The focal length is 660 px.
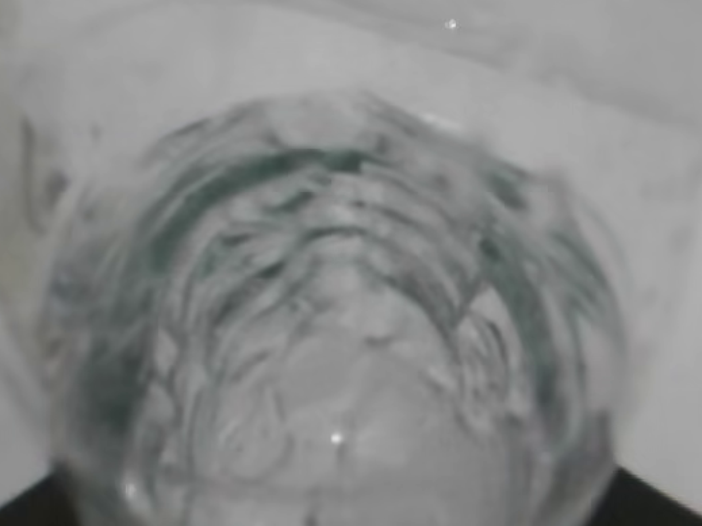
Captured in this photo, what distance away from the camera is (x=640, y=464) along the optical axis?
27.0 cm

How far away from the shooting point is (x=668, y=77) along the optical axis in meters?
0.42

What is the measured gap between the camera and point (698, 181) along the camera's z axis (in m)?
0.39

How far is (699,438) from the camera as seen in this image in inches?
10.99

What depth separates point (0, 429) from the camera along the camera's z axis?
27.6cm

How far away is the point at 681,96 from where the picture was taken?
0.42 meters

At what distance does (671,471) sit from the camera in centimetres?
26.9

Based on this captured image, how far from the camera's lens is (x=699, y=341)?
314mm

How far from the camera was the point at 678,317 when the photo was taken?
324mm
